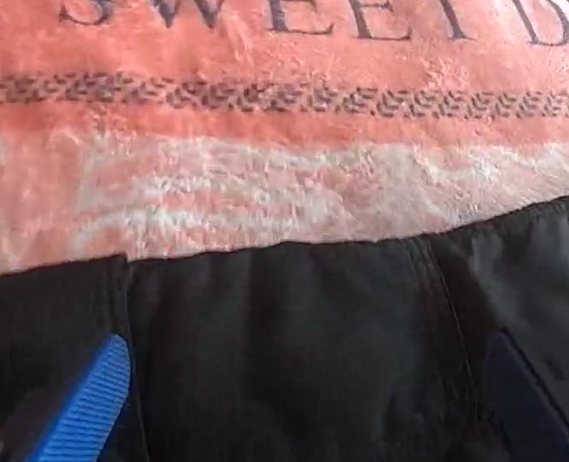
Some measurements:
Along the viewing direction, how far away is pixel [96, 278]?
14.3 cm
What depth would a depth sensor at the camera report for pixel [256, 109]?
18.9 cm
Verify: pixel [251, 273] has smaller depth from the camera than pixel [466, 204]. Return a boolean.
true
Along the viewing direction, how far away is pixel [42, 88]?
18.3 cm
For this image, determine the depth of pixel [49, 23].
19.4 cm
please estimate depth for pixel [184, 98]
18.8 cm
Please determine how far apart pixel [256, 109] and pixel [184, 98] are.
2.7 cm
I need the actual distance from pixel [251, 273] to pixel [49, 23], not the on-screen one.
14.5 cm
